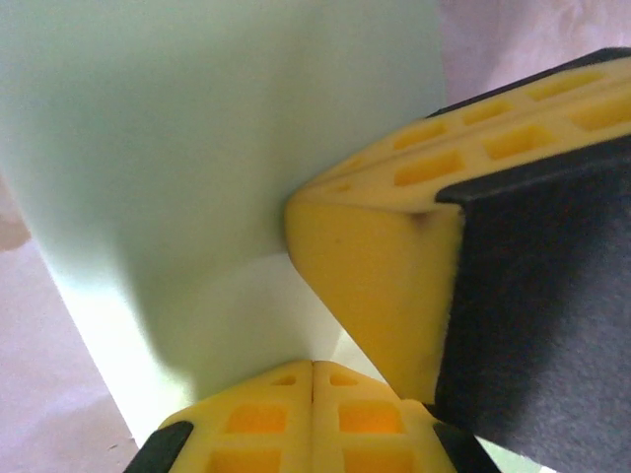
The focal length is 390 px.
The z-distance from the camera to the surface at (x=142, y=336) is 6.6 centimetres.
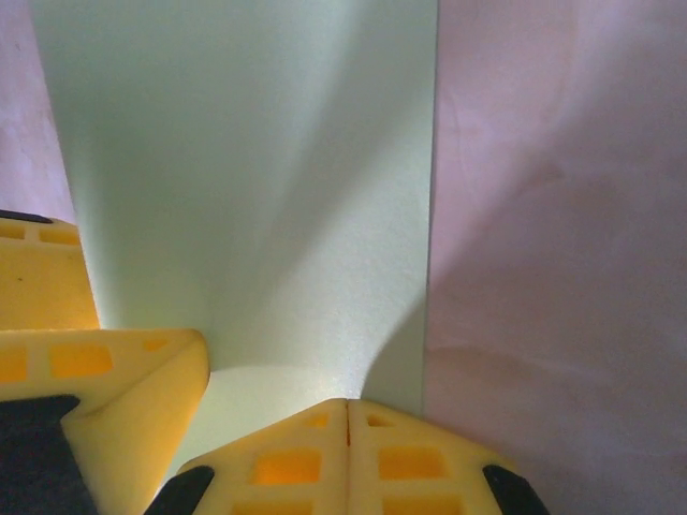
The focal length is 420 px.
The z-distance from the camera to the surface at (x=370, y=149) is 7.3 centimetres.
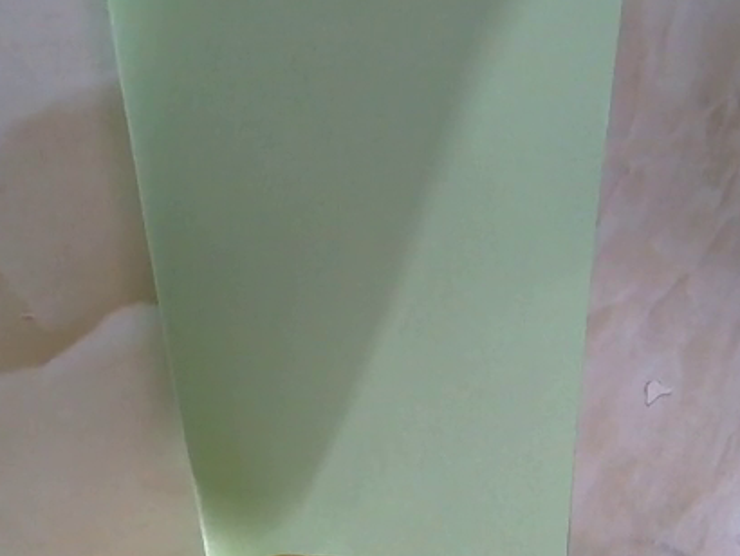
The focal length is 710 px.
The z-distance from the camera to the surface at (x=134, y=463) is 8.4 centimetres.
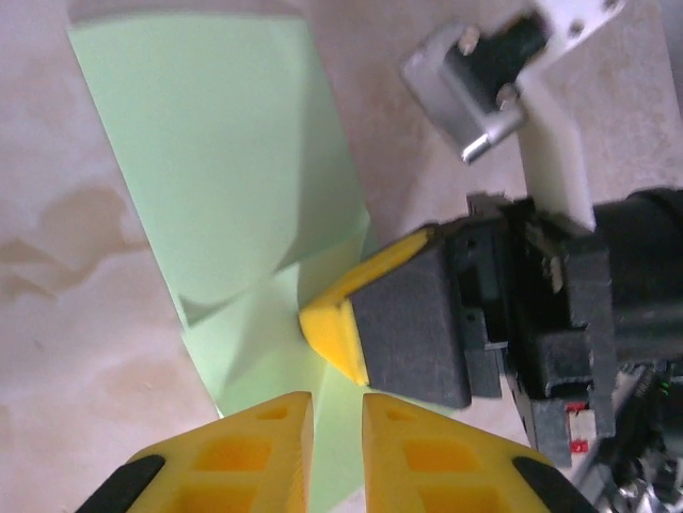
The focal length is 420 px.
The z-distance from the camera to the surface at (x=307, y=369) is 18.0 centimetres.
